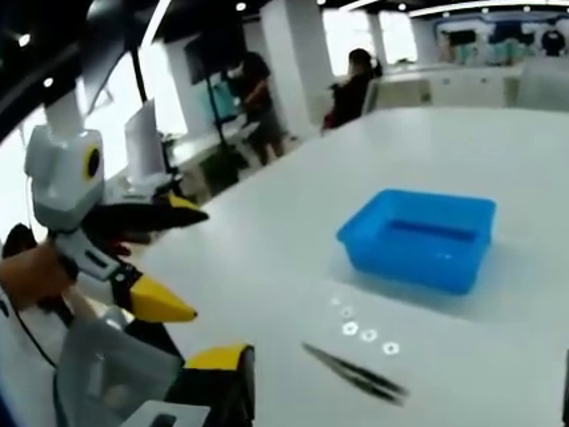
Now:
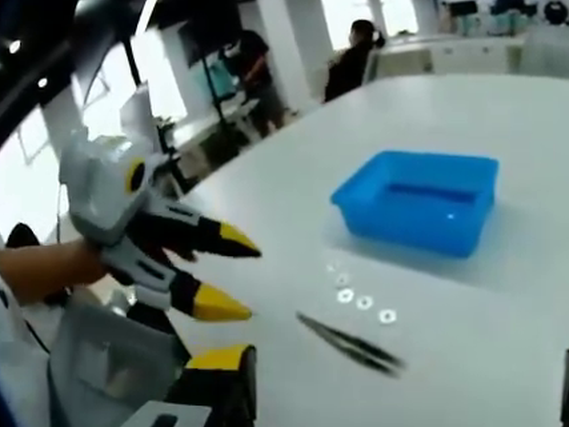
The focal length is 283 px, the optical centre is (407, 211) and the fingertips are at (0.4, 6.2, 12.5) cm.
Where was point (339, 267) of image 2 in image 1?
[343, 301]
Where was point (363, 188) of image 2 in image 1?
[366, 225]
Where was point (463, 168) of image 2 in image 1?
[461, 209]
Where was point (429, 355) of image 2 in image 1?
[431, 385]
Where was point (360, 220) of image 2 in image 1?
[364, 257]
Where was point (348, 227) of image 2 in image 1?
[352, 263]
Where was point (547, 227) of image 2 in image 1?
[540, 263]
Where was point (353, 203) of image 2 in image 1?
[357, 240]
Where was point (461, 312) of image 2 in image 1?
[460, 345]
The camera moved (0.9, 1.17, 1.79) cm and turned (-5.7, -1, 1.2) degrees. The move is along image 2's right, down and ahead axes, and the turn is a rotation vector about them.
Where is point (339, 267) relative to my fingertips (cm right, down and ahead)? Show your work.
Match in image 1: (343, 301)
Lens distortion: small
Corrected for the turn = (343, 301) rotated by (5.7, 1, -1.2) degrees = (351, 272)
Parallax in x = 351 - 339 = 12 px
Pixels from centre = 351 - 407 = -56 px
Depth = (focal length * move right - pixels from centre * move ahead) / parallax = (283 * 0.9 - (-56) * 1.79) / 12 = (254.7 - (-100.24)) / 12 = 354.94 / 12 = 29.6 cm
Right of the camera ~ -7.4 cm
Down from the camera ~ 6.0 cm
From the fingertips = (right, down, depth) - fingertips = (-7.4, 6.0, 29.6) - (0.4, 6.2, 12.5) = (-7.8, -0.2, 17.1) cm
Between the fingers? no
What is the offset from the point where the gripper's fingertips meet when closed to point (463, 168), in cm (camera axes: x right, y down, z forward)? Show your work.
Match in image 1: (461, 209)
Lens distortion: too large to triangulate
Estimated depth ~ 34.7 cm
Right of the camera = (x - centre x) * depth / focal length = (463 - 407) * 34.7 / 283 = 6.9 cm
Down from the camera = (y - centre y) * depth / focal length = (168 - 211) * 34.7 / 283 = -5.3 cm
From the fingertips = (right, down, depth) - fingertips = (6.9, -5.3, 34.7) - (0.4, 6.2, 12.5) = (6.5, -11.5, 22.2) cm
Between the fingers? no
